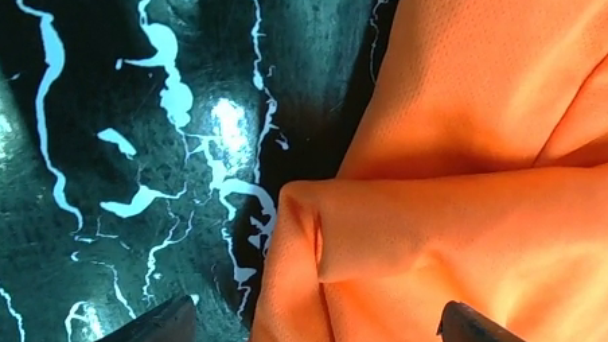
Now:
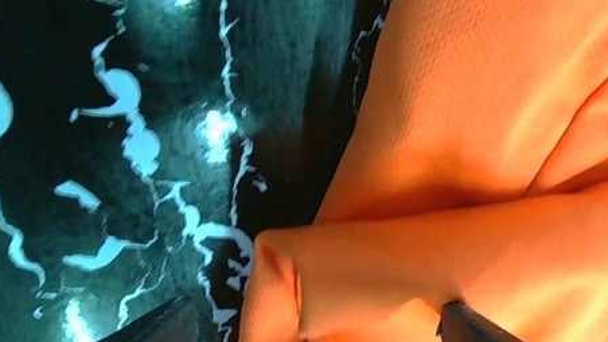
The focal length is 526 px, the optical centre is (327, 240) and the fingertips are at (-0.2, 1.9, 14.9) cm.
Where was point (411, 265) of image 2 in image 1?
[425, 217]
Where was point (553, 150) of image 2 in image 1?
[561, 119]
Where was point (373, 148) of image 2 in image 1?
[391, 105]
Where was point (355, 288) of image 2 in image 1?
[372, 236]
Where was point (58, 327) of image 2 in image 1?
[91, 273]
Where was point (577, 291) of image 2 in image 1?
[585, 258]
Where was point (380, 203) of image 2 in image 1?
[396, 163]
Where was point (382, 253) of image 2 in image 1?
[398, 205]
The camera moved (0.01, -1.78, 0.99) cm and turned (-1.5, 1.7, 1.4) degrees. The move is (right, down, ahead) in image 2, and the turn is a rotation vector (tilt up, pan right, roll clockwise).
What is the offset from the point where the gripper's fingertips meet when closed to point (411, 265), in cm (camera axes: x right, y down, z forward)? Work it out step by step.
In image 1: (425, 217)
Lens distortion: small
With the camera's turn undone = (425, 217) rotated by (1.5, -1.7, -1.4) degrees = (408, 201)
Disparity in y = 201 - 265 = -64 px
Pixels from centre = 201 - 240 = -39 px
Depth = (focal length * move down - pixels from centre * move ahead) / disparity = (526 * (-1.78) - (-39) * 0.99) / (-64) = (-936.28 - (-38.61)) / (-64) = -897.67 / (-64) = 14.0 cm
Right of the camera = (x - centre x) * depth / focal length = (411 - 327) * 14.0 / 526 = 2.2 cm
Down from the camera = (y - centre y) * depth / focal length = (265 - 240) * 14.0 / 526 = 0.7 cm
Offset = (right, down, depth) - fingertips = (2.2, 0.7, 14.0) - (-0.2, 1.9, 14.9) = (2.4, -1.2, -0.9) cm
Between the fingers? maybe
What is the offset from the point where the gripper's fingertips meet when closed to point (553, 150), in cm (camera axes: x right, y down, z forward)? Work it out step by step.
In image 1: (561, 119)
Lens distortion: small
With the camera's turn undone = (561, 119) rotated by (1.5, -1.7, -1.4) degrees = (541, 101)
Disparity in y = 101 - 150 = -49 px
Pixels from centre = 101 - 240 = -139 px
Depth = (focal length * move down - pixels from centre * move ahead) / disparity = (526 * (-1.78) - (-139) * 0.99) / (-49) = (-936.28 - (-137.61)) / (-49) = -798.67 / (-49) = 16.3 cm
Right of the camera = (x - centre x) * depth / focal length = (553 - 327) * 16.3 / 526 = 7.0 cm
Down from the camera = (y - centre y) * depth / focal length = (150 - 240) * 16.3 / 526 = -2.8 cm
Offset = (right, down, depth) - fingertips = (7.0, -2.8, 16.3) - (-0.2, 1.9, 14.9) = (7.2, -4.7, 1.4) cm
Between the fingers? no
